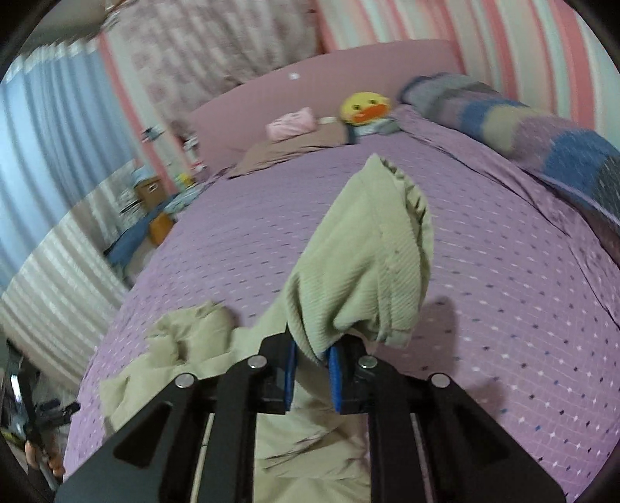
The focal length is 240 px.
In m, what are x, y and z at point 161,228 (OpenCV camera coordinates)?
(-1.195, -0.213, 1.651)

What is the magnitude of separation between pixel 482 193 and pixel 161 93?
6.908 feet

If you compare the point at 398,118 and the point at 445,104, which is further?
the point at 398,118

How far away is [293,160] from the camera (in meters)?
1.181

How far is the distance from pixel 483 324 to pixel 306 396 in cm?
32.2

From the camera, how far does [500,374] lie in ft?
0.731

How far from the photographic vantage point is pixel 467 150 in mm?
633

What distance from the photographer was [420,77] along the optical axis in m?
1.046

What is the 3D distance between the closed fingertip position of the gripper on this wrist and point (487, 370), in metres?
0.297

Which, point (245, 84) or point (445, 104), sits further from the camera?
point (245, 84)

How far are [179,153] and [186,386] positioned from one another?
2.154 meters

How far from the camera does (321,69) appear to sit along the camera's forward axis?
3.917ft

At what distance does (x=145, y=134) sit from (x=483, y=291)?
2.392 meters

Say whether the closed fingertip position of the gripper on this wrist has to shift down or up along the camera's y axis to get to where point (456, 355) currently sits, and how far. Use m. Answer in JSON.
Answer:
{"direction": "down", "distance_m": 0.109}

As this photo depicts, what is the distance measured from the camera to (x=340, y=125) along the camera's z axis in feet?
4.134

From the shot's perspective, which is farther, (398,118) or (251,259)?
(398,118)

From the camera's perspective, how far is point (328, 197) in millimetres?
743

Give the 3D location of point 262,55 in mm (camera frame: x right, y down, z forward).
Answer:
(-329, -1370, 1195)

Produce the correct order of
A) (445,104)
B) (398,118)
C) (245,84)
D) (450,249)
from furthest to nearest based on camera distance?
(245,84) > (398,118) > (445,104) > (450,249)

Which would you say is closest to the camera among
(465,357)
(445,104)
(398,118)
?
(465,357)

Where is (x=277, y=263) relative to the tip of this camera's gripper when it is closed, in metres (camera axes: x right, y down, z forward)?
(-0.082, -0.015, 0.448)

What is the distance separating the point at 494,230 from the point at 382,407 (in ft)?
1.723

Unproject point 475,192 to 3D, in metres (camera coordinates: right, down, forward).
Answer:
(0.443, -0.167, 0.518)

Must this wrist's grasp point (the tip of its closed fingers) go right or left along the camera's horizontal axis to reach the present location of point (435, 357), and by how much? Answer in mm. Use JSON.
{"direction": "right", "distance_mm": 180}

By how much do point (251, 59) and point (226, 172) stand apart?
850 millimetres

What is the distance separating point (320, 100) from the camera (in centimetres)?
128.2

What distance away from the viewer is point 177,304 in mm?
589
